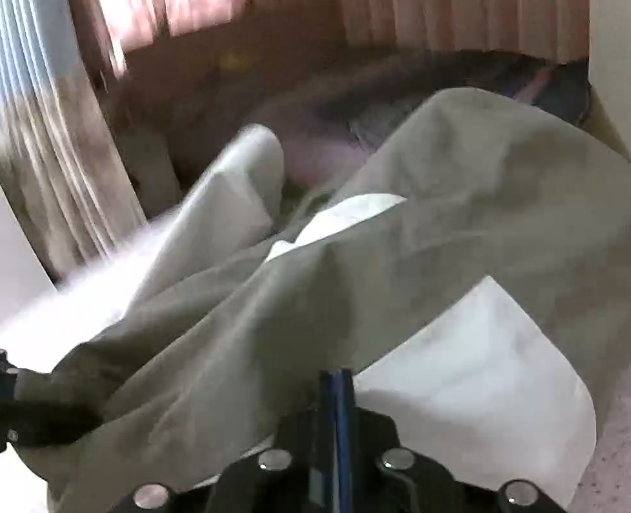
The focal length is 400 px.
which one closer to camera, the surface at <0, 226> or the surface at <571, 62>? The surface at <0, 226>
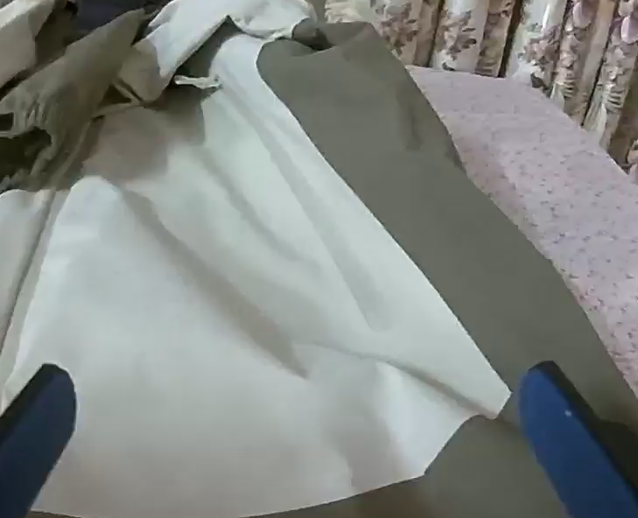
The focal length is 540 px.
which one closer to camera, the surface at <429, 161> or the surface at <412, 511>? The surface at <412, 511>
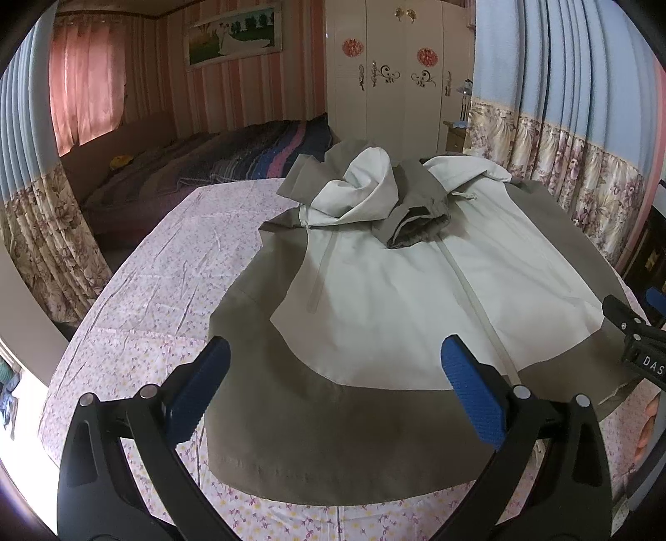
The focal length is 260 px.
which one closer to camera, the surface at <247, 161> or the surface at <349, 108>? The surface at <247, 161>
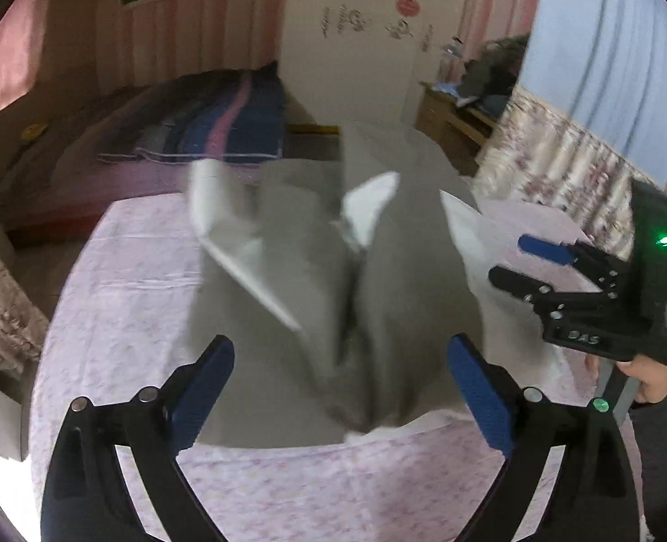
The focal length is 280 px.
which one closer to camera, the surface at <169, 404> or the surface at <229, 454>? The surface at <169, 404>
